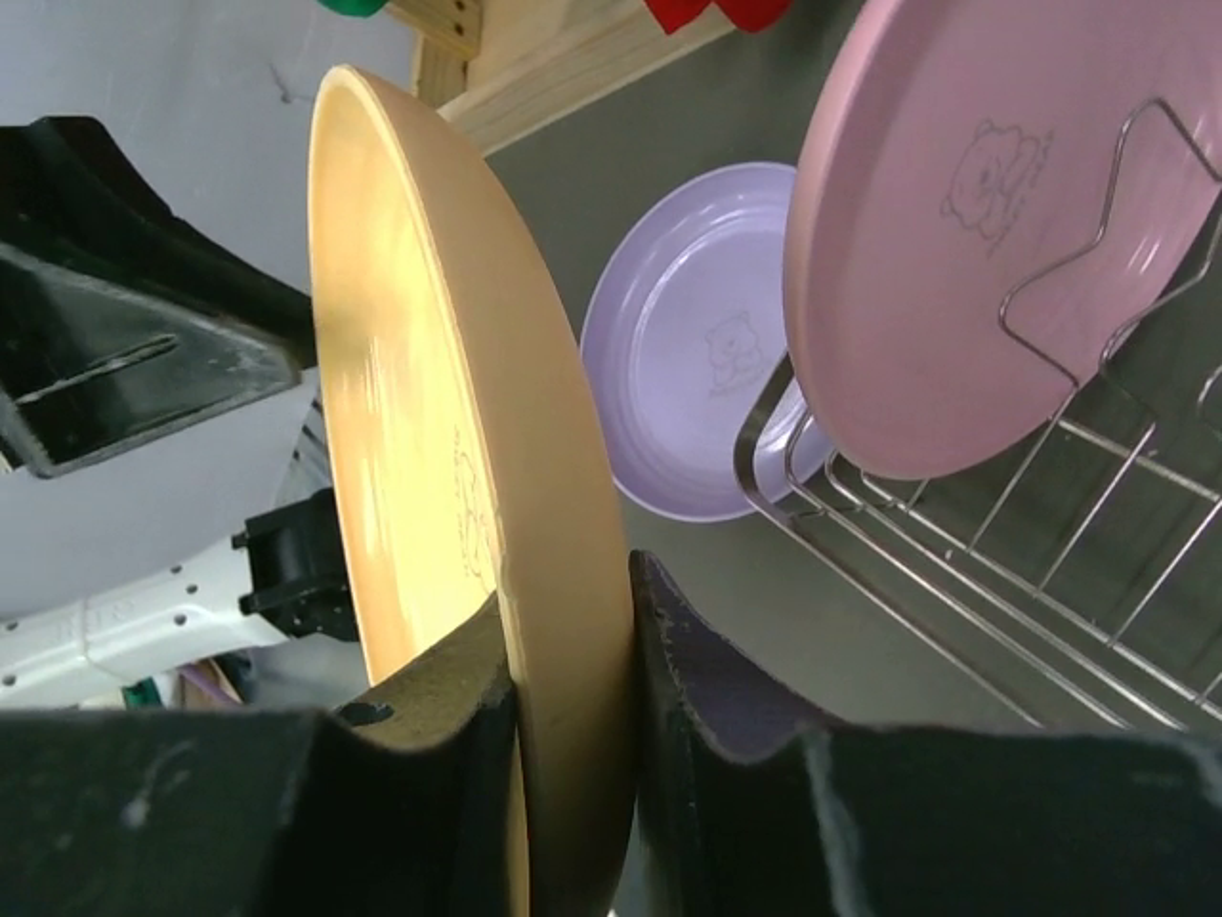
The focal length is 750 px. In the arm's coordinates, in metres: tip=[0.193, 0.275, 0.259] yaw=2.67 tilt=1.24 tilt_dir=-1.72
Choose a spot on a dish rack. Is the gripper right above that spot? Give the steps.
Dish rack: at (1058, 562)
Going straight down, the gripper lands at: (977, 608)
Offset right in the picture ≈ 0.035 m
Offset up in the picture ≈ 0.017 m
Picture right, in the arm's axes = (cos(yaw), sin(yaw)) = (cos(2.67), sin(2.67)) = (-0.891, 0.454)
Picture up, in the arm's axes = (-sin(yaw), cos(yaw)) = (-0.454, -0.891)
Move = offset right × picture right + offset up × picture up = 0.035 × (-0.891, 0.454) + 0.017 × (-0.454, -0.891) = (-0.039, 0.001) m
Goal = tip + move = (0.193, 0.275) + (-0.039, 0.001) = (0.154, 0.276) m
Distance to move = √((-0.039)² + 0.001²) = 0.039 m
Lined up (within 0.02 m)? 0.039 ≥ 0.02, so no
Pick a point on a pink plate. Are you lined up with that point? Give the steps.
Pink plate: at (961, 148)
Going straight down, the gripper lands at: (977, 608)
Offset right in the picture ≈ 0.050 m, after correcting for the viewing angle (in raw pixels, the point is left of the landing spot)
Offset up in the picture ≈ 0.132 m
Picture right, in the arm's axes = (cos(yaw), sin(yaw)) = (cos(2.67), sin(2.67)) = (-0.891, 0.454)
Picture up, in the arm's axes = (-sin(yaw), cos(yaw)) = (-0.454, -0.891)
Move = offset right × picture right + offset up × picture up = 0.050 × (-0.891, 0.454) + 0.132 × (-0.454, -0.891) = (-0.104, -0.095) m
Goal = tip + move = (0.193, 0.275) + (-0.104, -0.095) = (0.089, 0.180) m
Distance to move = √((-0.104)² + (-0.095)²) = 0.141 m
Lined up (within 0.02 m)? 0.141 ≥ 0.02, so no
